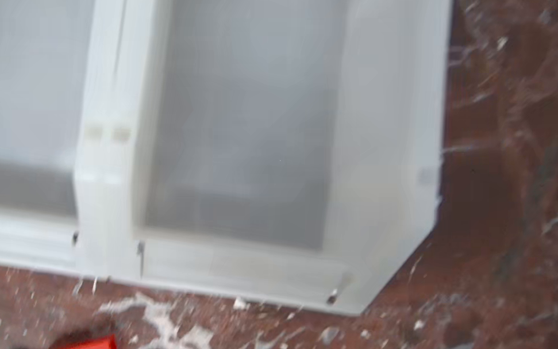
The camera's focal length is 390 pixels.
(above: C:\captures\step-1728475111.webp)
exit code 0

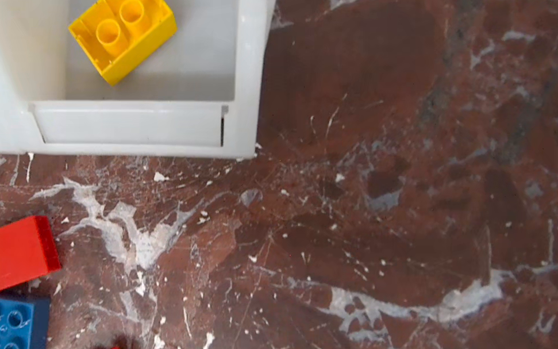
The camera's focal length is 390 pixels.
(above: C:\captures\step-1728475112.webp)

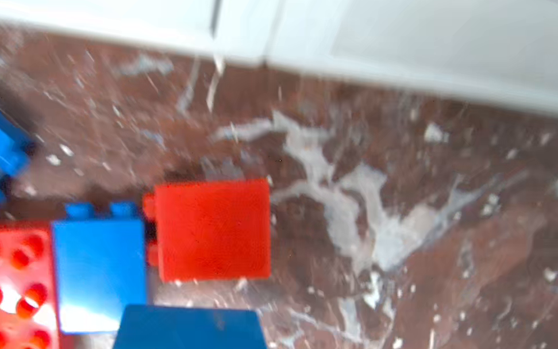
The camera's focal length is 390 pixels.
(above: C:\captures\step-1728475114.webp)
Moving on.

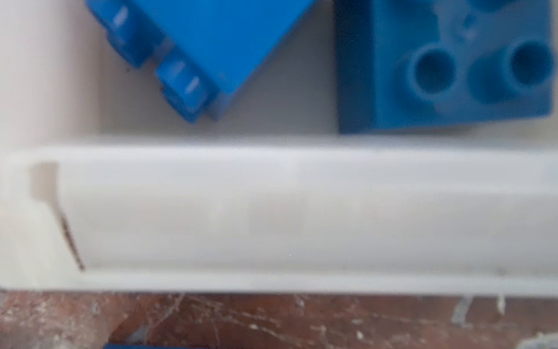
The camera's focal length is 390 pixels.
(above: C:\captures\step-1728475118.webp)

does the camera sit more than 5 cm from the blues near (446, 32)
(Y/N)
Y

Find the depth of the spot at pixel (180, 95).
6.1 cm

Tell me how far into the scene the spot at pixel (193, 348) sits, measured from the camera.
9.0 cm

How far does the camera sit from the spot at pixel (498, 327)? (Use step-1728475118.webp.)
10.8 cm

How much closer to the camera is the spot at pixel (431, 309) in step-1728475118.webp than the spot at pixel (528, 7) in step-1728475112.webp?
13.9 cm

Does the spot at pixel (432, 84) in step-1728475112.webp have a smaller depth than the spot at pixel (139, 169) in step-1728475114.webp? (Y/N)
N

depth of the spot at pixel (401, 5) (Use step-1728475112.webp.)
23.7 cm

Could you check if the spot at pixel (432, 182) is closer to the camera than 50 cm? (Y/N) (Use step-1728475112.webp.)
Y

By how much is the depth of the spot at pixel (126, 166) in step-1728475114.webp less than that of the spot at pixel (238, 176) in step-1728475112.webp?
8.1 cm

